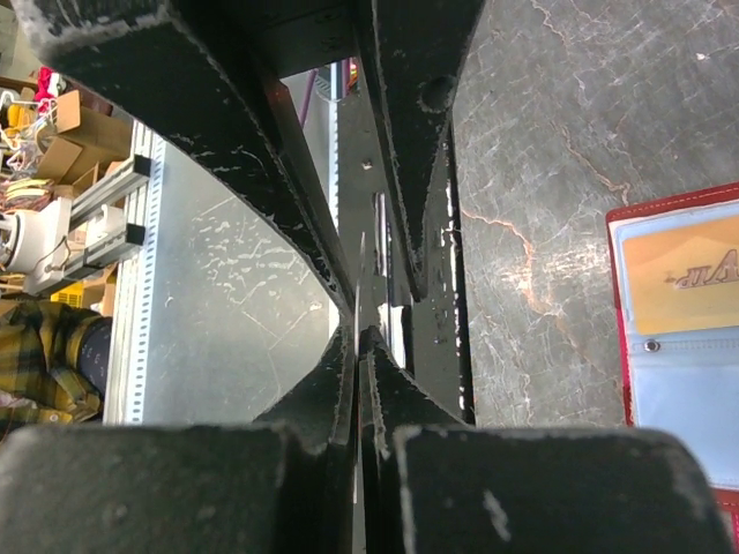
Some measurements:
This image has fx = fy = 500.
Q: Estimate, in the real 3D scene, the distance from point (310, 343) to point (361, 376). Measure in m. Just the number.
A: 0.349
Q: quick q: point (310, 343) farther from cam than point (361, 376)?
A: Yes
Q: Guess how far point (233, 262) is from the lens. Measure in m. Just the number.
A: 0.549
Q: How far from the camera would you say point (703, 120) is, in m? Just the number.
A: 0.274
